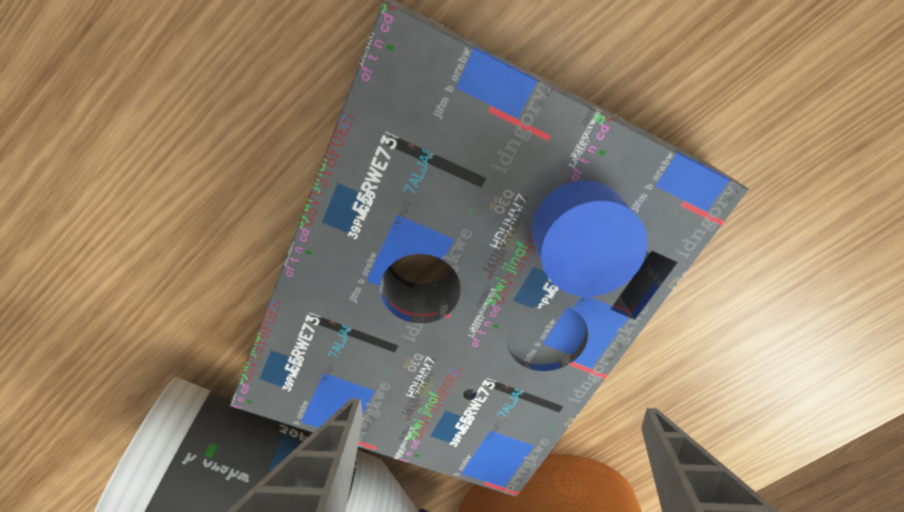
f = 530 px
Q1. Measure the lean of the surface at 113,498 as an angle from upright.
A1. roughly 79 deg

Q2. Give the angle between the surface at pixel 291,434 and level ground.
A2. roughly 74 deg

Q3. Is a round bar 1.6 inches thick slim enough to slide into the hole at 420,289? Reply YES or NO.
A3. NO

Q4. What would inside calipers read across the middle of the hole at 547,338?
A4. roughly 1.2 inches

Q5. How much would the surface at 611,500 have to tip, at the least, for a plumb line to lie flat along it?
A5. roughly 0 deg

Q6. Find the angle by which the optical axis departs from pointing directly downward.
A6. roughly 27 deg

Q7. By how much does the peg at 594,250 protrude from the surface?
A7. roughly 0.7 inches

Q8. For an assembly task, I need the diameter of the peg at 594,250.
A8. roughly 1.2 inches

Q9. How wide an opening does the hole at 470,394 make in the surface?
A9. roughly 0.2 inches

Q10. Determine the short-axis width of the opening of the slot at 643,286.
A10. roughly 0.4 inches

